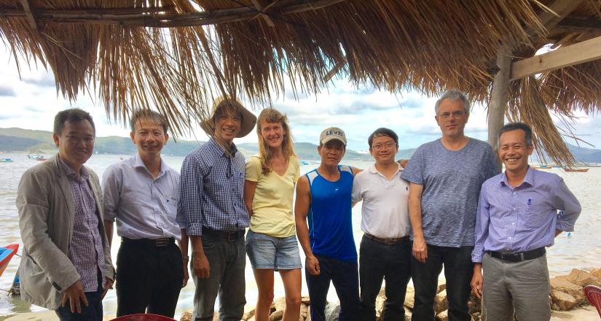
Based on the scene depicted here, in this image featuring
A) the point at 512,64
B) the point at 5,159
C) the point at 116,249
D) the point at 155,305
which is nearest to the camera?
the point at 155,305

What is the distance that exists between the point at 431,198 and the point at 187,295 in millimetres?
5158

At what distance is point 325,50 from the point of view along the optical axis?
1.91m

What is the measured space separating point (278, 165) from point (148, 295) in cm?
110

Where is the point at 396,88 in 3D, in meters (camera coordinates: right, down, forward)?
(0.71, -0.53, 2.86)

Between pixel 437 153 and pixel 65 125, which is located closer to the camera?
pixel 65 125

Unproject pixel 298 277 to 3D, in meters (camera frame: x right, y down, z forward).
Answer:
(-0.01, 0.77, 2.53)

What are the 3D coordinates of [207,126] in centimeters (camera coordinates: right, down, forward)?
(-47, -17, 195)

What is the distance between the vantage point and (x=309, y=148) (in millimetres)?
60000

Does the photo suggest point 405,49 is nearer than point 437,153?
Yes

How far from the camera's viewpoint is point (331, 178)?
2.65 m

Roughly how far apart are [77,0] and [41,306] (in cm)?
138

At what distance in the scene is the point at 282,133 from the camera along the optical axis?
103 inches

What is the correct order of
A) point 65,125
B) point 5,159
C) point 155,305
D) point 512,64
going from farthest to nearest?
point 5,159 → point 512,64 → point 155,305 → point 65,125

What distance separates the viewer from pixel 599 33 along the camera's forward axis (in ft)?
10.9

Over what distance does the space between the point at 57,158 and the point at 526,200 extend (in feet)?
7.90

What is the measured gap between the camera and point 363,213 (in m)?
2.63

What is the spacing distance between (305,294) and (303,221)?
1803 mm

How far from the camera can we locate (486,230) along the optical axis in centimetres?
223

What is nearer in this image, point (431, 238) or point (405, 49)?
point (405, 49)

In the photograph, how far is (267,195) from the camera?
8.39ft

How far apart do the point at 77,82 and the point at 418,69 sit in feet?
6.16

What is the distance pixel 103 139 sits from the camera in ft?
186
